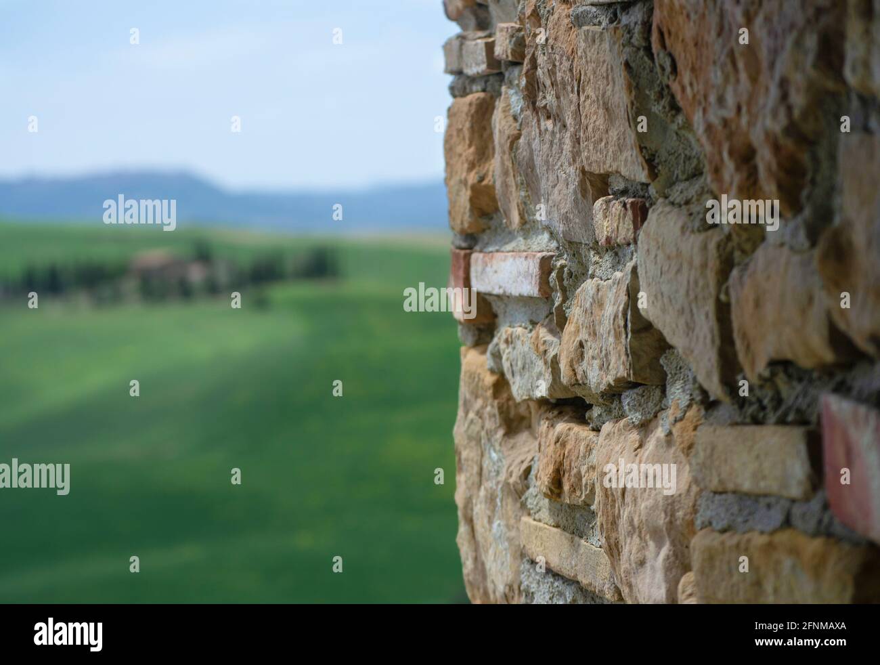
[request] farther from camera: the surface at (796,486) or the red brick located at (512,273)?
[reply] The red brick located at (512,273)
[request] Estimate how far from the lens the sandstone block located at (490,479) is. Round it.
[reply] 2.7 m
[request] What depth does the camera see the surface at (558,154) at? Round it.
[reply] 2.4 m
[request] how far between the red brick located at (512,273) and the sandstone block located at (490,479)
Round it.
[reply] 0.4 m
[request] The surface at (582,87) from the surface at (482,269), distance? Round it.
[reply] 0.5 m
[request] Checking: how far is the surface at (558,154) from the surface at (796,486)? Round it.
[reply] 0.7 m
